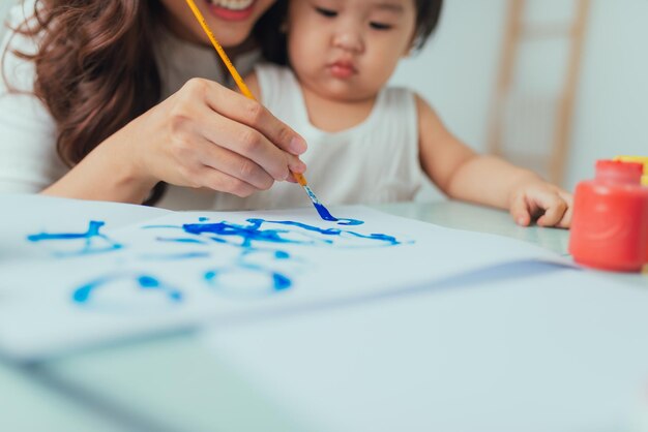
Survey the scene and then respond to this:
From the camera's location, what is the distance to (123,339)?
28 centimetres

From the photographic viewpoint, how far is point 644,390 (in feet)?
0.86

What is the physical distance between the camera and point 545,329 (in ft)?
1.08

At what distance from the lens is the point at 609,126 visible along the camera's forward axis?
96.3 inches

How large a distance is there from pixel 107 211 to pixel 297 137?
7.4 inches

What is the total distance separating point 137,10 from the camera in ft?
2.68

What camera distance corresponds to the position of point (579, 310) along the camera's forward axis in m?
0.37

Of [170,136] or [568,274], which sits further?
[170,136]

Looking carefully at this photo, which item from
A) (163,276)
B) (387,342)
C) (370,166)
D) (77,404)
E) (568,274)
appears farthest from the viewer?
(370,166)

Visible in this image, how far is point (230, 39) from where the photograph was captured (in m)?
0.96

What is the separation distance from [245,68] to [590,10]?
1994mm

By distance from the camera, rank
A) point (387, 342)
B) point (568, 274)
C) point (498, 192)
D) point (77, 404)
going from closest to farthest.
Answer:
point (77, 404)
point (387, 342)
point (568, 274)
point (498, 192)

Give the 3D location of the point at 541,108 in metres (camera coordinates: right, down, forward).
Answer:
(0.97, -0.48, 2.78)

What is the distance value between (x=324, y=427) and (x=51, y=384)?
0.36 ft

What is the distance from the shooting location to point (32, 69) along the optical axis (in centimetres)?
88

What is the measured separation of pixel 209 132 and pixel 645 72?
7.21ft

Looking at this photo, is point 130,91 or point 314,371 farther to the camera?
point 130,91

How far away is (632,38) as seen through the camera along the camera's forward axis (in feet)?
7.71

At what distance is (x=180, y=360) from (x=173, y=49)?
82cm

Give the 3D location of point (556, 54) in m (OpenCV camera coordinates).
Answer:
(1.00, -0.70, 2.69)

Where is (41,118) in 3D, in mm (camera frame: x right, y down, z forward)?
(-393, -136, 873)

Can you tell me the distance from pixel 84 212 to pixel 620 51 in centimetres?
239

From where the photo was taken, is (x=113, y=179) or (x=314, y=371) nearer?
(x=314, y=371)
